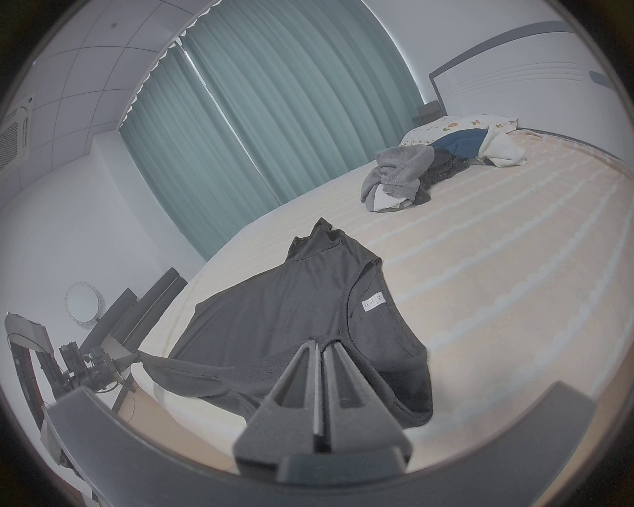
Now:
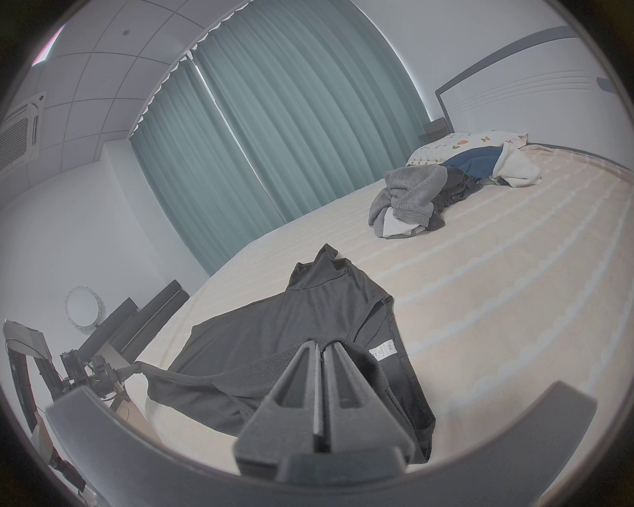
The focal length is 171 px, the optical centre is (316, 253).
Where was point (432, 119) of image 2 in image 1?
[425, 102]
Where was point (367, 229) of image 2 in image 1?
[359, 205]
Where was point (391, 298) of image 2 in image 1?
[380, 259]
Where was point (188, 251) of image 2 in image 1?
[183, 238]
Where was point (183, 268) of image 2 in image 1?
[180, 256]
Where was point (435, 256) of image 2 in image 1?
[420, 225]
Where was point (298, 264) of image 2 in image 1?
[296, 239]
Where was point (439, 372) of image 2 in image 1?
[423, 316]
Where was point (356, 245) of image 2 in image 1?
[349, 219]
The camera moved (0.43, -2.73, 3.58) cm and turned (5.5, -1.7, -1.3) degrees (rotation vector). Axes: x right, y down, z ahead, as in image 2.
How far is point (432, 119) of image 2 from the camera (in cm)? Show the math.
Match in image 1: (425, 102)
Lens distortion: too large to triangulate
Estimated depth: about 105.7 cm
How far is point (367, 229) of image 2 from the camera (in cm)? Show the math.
Match in image 1: (359, 205)
Lens distortion: small
Corrected for the turn = (359, 205) rotated by (-5.5, 1.7, 1.3) degrees = (364, 223)
Disparity in y = 223 - 229 = -6 px, too small to triangulate
Estimated depth: about 51.2 cm
